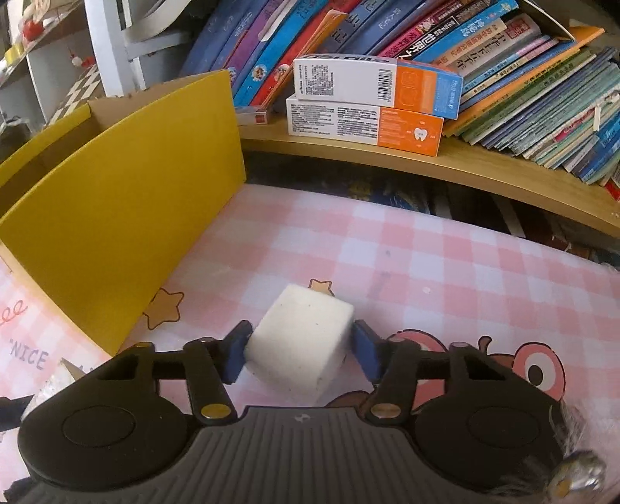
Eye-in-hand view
Q: Please compare the spot at column 360, row 292 and the spot at column 244, row 477 and say which is nearer to the camera.
A: the spot at column 244, row 477
Q: At what distance from the camera does the spot at column 73, row 298 appear? Measure in centimetres.
A: 12.2 cm
Q: does the camera sit more than 10 cm from the spot at column 213, row 133
A: yes
Q: From where this photo was taken, how far away is the spot at column 504, row 408? Measure in centimetres.
A: 4.9 cm
Q: I'd like to know the distance between the spot at column 504, row 408 and the spot at column 213, row 133. Measure in centimetres.
A: 24.7 cm
Q: how far is the spot at column 73, row 298 from the spot at column 288, row 28 in real life
Measure in centimetres.
A: 30.2 cm
Q: Now find how far the spot at column 360, row 292 is from the spot at column 474, row 103. Measure in centimetres.
A: 22.3 cm
Q: What's the distance from my viewpoint to the spot at column 288, row 28? Measure in centimetres.
A: 23.0 cm
